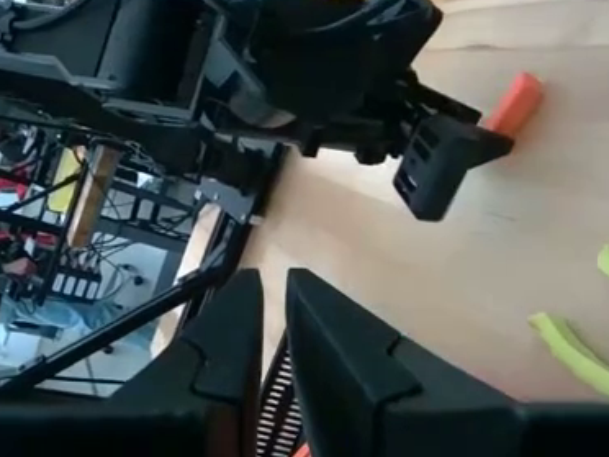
For this image, determine the depth of the spot at pixel (28, 210). Measure in metres.
1.995
The spot at pixel (128, 228) and the spot at pixel (469, 238): distance? Measure in metres.
1.704
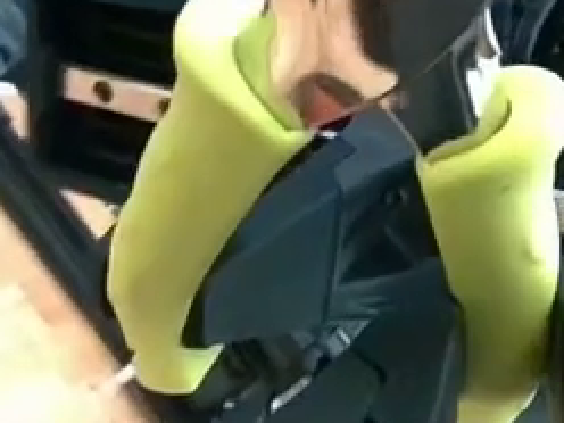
For this image, determine the depth of the spot at pixel (403, 417). Measure in metres.
0.062
The spot at pixel (176, 301) and the spot at pixel (478, 401): distance? Measure in metres.
0.049
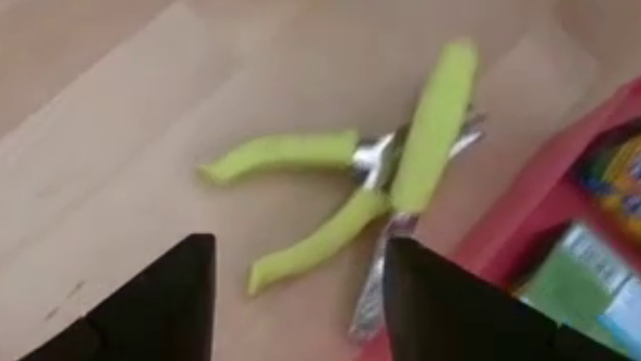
For this image, determine the depth of the spot at pixel (274, 220). Measure in metres.
0.324
The spot at pixel (452, 57) and the spot at pixel (182, 157): distance? Measure in metres.
0.131
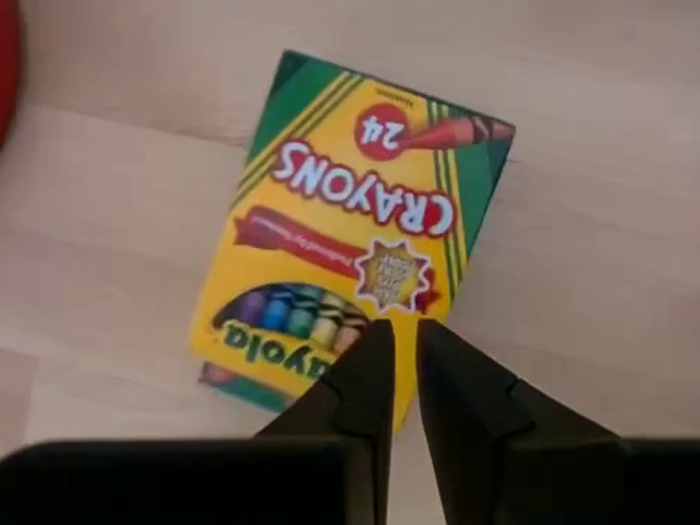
For this image, determine the depth of the spot at pixel (121, 21). Measure in metres.
0.173
The spot at pixel (312, 311) and the spot at pixel (610, 473): distance? Measure in metres.
0.108
